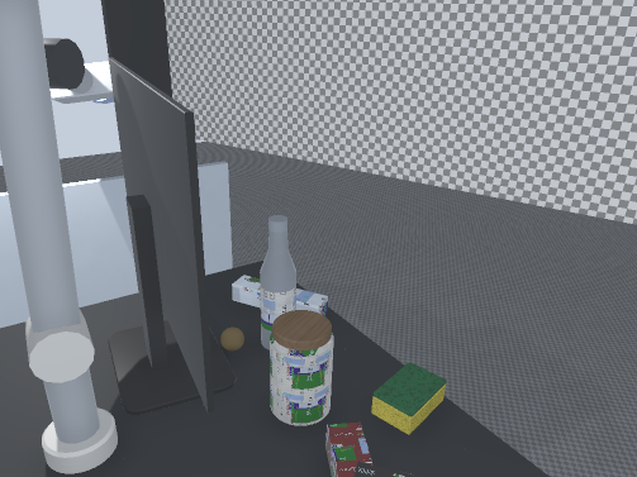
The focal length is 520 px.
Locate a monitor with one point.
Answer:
[163, 256]

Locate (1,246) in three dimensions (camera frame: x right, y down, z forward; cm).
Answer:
(-65.8, 1.6, 105.7)

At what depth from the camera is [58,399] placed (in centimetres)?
59.7

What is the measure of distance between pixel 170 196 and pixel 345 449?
0.366m

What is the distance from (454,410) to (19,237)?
2.007 feet

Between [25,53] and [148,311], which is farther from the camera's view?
[148,311]

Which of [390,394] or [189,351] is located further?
[390,394]

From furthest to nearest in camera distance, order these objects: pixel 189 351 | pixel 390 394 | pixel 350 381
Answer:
pixel 350 381 → pixel 390 394 → pixel 189 351

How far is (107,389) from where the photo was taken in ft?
2.527

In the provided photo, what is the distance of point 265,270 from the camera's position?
82.4 centimetres

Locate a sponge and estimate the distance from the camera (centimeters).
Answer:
(408, 397), 72.1 centimeters

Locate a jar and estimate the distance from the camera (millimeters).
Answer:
(300, 367), 668 millimeters

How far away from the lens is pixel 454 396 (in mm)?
1931

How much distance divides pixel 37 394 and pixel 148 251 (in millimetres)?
282

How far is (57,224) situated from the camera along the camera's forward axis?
528 millimetres

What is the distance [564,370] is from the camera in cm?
210.4

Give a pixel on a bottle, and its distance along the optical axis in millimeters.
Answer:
(276,277), 817 millimeters

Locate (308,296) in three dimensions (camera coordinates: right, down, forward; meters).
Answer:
(-0.019, 0.110, 0.971)

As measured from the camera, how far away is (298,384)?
2.227ft

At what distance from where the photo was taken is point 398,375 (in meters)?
0.767

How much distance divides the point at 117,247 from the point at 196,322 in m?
0.745
